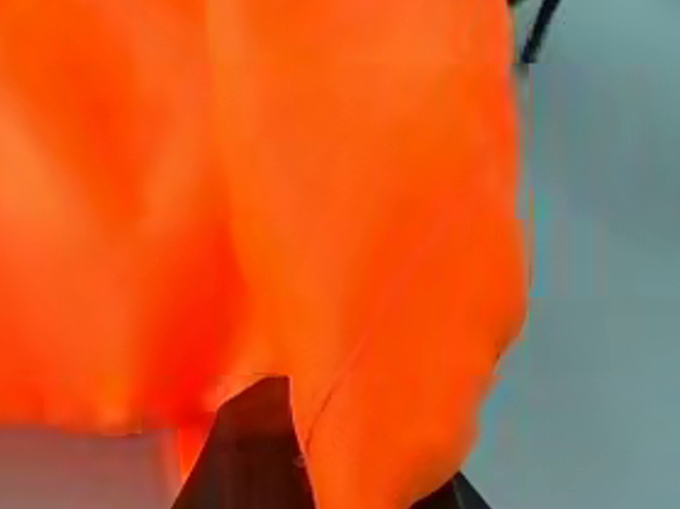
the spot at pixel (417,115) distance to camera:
81 millimetres
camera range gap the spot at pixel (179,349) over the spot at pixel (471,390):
32 millimetres
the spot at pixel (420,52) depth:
87 millimetres
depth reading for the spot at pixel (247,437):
72 millimetres
